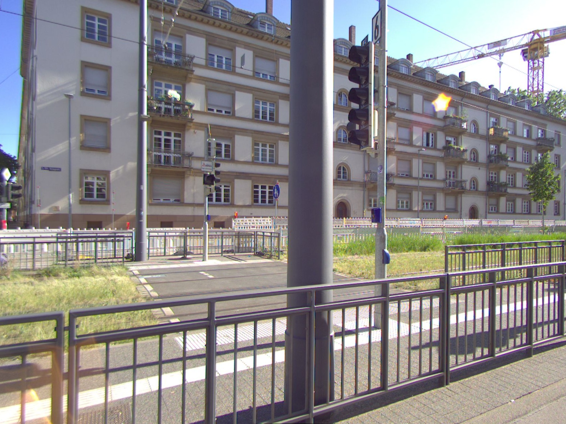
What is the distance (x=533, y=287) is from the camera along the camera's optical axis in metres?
7.15

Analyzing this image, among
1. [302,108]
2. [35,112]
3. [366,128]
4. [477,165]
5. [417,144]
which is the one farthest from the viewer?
[477,165]

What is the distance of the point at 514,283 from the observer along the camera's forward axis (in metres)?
7.64

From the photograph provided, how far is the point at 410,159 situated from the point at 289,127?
115 ft

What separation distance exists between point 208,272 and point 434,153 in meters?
33.4

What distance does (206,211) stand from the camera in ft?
82.2

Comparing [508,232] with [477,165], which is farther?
[477,165]

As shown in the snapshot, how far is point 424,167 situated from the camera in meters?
36.0

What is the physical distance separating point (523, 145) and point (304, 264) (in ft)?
153

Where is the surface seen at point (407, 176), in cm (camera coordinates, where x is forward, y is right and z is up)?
(3456, 1251, 338)

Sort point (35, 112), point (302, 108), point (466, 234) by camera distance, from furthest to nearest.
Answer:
point (35, 112) → point (466, 234) → point (302, 108)

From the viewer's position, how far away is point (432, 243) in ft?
56.1

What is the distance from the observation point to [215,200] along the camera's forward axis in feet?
84.0

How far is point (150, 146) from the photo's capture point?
76.2ft

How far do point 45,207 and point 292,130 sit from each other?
22.8 m

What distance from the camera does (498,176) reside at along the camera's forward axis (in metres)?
42.0

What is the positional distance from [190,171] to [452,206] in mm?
28747

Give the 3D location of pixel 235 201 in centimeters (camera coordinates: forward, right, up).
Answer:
(2612, -355, 76)

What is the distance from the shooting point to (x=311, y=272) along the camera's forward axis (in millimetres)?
9305

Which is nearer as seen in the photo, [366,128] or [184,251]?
[366,128]

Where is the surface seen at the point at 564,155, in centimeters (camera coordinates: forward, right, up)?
(5410, 4484, 873)

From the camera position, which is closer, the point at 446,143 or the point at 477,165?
the point at 446,143

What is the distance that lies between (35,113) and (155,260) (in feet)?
49.3
